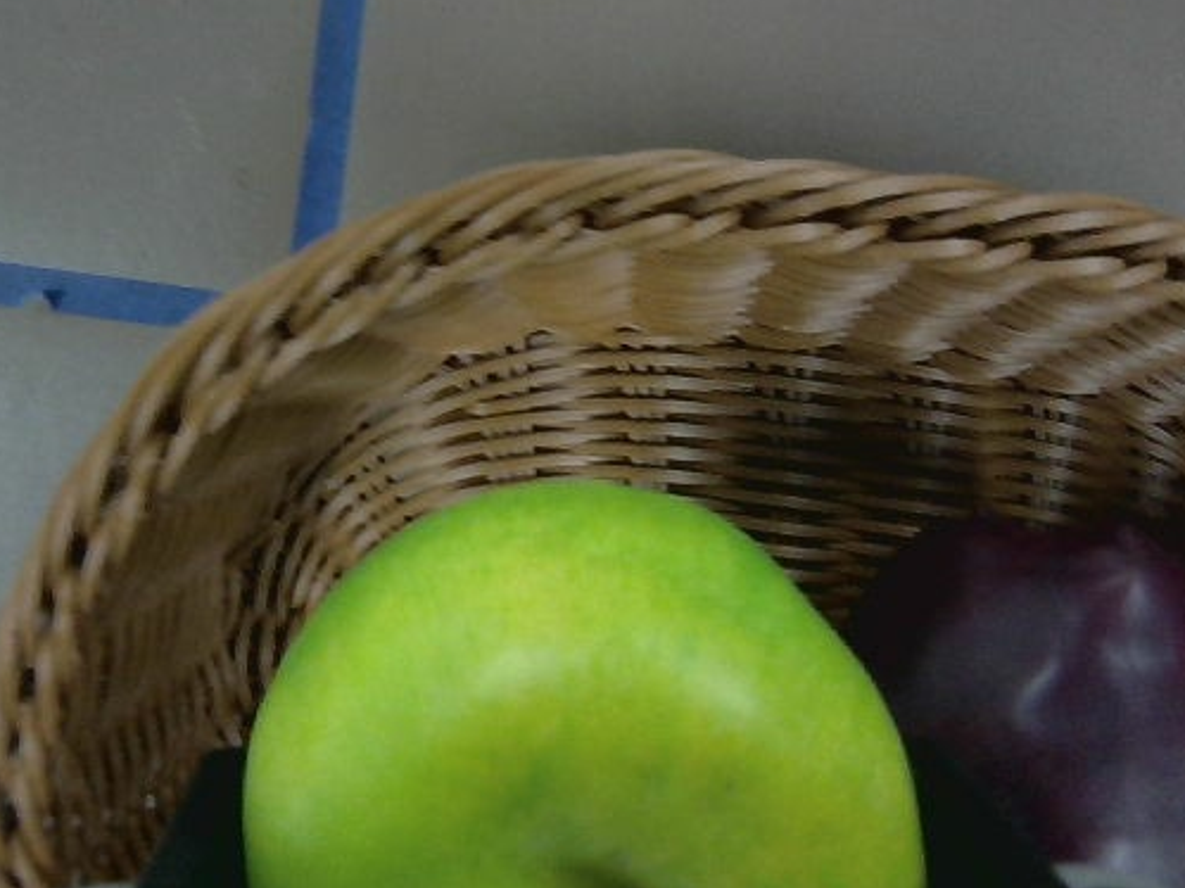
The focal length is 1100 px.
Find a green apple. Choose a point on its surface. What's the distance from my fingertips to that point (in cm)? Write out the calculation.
Where the fingertips would meet: at (565, 777), depth ~ 16.0 cm
Green apple: at (566, 722), depth ~ 13.0 cm
Forward = object depth - fingertip depth = 13.0 - 16.0 = -3.0 cm
Right of the fingertips ~ -0.2 cm
Down from the fingertips ~ -1.7 cm
Straight-line distance = sqrt(forward**2 + right**2 + down**2) = sqrt((-3.0)**2 + (-0.2)**2 + (-1.7)**2) = 3.5 cm
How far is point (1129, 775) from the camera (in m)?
0.197
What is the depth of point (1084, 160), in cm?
26.5
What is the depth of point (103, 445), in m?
0.187
